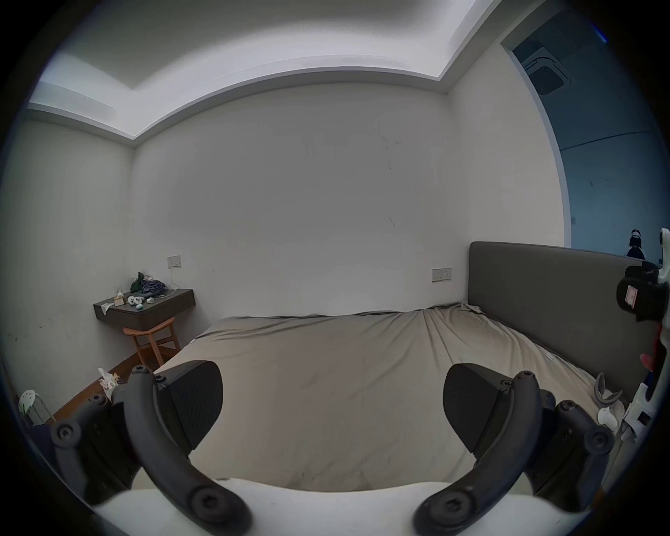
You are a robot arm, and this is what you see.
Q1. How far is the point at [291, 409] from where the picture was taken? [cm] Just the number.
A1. 55.8

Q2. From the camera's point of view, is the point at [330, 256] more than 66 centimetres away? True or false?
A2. True

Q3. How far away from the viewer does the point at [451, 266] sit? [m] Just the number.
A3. 1.369

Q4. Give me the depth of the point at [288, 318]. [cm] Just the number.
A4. 138.5

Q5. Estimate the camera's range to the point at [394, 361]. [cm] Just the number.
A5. 81.1

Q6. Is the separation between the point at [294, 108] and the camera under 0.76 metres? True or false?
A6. False

